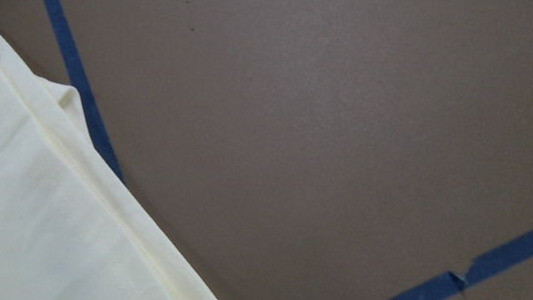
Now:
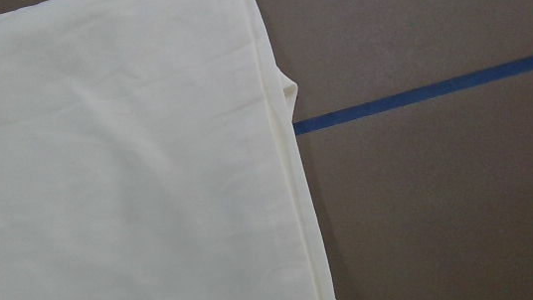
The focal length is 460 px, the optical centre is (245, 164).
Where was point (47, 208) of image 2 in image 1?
out of view
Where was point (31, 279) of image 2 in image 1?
out of view
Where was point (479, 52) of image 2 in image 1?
out of view
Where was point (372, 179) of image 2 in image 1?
out of view
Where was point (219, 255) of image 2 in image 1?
out of view
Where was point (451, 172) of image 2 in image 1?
out of view
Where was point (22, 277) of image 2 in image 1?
out of view
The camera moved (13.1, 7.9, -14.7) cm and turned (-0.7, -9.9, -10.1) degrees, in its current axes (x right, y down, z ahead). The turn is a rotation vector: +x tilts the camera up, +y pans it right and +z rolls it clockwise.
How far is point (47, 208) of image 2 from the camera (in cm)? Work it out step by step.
In image 1: out of view, so can't triangulate
Estimated depth ≈ 34.5 cm
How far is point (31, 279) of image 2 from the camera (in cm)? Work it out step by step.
In image 1: out of view, so can't triangulate
Estimated depth ≈ 32.4 cm
